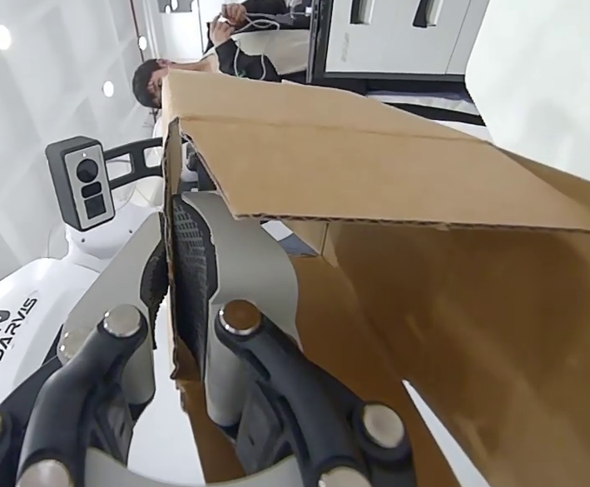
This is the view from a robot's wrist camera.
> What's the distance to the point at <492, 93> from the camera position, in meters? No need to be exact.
0.56
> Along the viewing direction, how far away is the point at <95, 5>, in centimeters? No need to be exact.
473
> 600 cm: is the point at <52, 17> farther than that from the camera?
No
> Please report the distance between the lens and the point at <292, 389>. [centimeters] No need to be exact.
7
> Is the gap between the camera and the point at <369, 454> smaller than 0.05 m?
No
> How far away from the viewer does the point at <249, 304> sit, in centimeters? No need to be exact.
9
